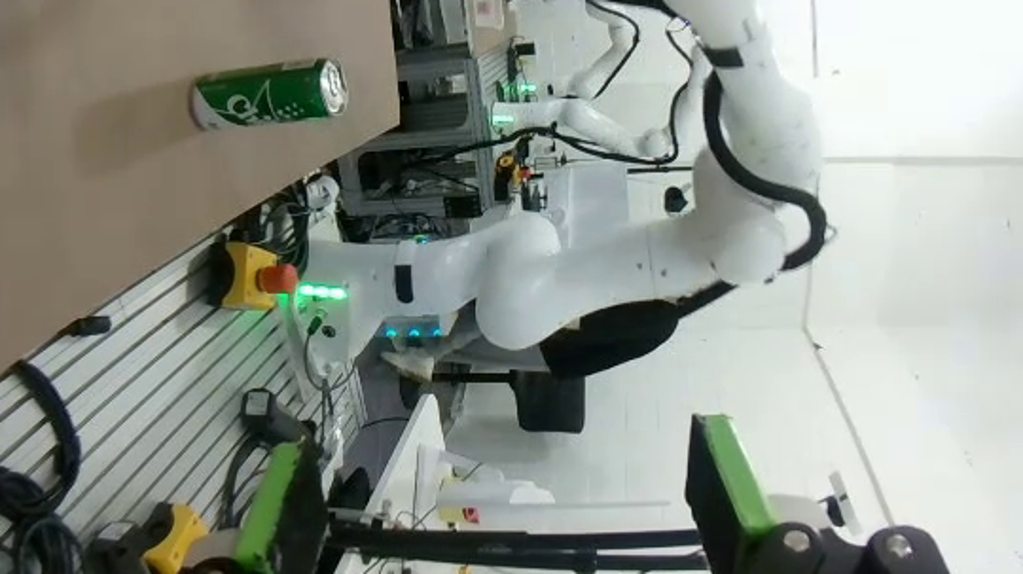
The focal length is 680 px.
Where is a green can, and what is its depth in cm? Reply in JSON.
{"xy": [288, 91], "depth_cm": 54.4}
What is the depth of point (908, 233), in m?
3.99
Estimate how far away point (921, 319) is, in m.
4.16
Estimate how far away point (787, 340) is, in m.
4.34
